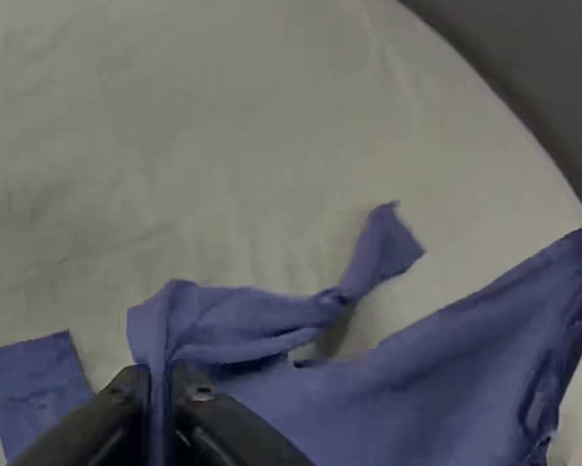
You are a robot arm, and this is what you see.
**How far off is the spot at (227, 271) from whoever took this picture?**
Measured from the camera, the spot at (227, 271) is 40.9 cm away.

**Seen from the camera, which is farther off, the spot at (92, 262) or the spot at (283, 101)?**
When the spot at (92, 262) and the spot at (283, 101) are compared by camera distance, the farther is the spot at (283, 101).

**Depth to the spot at (84, 233), please.**
The z-distance from the camera to the spot at (84, 233) is 36.6 cm.

**Need depth of the spot at (124, 212) from the camera.**
The camera depth at the spot at (124, 212) is 39.6 cm.

**Next: the spot at (346, 117) or the spot at (95, 229), which is closer to the camera?**
Depth-wise, of the spot at (346, 117) and the spot at (95, 229), the nearer is the spot at (95, 229).

